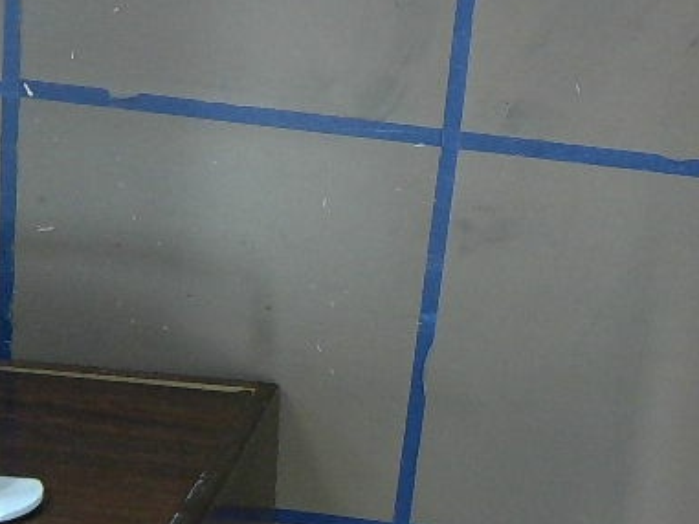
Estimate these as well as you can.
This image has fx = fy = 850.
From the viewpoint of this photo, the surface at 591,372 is 48 cm away.
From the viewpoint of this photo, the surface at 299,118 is 47 cm away.
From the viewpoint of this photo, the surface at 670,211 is 46 cm away.
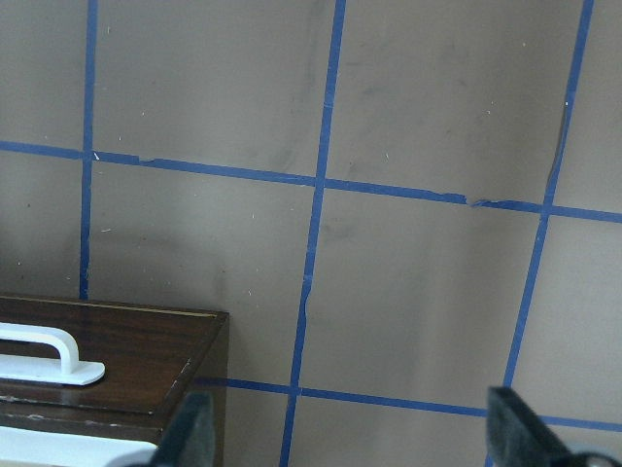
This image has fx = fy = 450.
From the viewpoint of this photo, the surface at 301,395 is 52 cm away.
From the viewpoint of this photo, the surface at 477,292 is 49 cm away.
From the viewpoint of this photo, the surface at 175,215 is 48 cm away.
